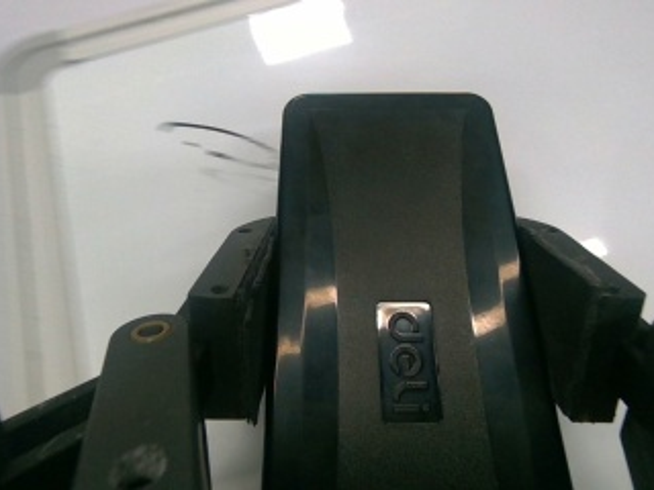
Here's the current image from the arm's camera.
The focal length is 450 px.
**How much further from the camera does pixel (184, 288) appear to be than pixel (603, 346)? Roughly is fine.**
5 cm

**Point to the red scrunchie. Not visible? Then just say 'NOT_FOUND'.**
NOT_FOUND

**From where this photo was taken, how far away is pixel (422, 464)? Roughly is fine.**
7 cm

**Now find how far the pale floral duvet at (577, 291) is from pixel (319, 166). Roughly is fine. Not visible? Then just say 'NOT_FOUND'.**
NOT_FOUND

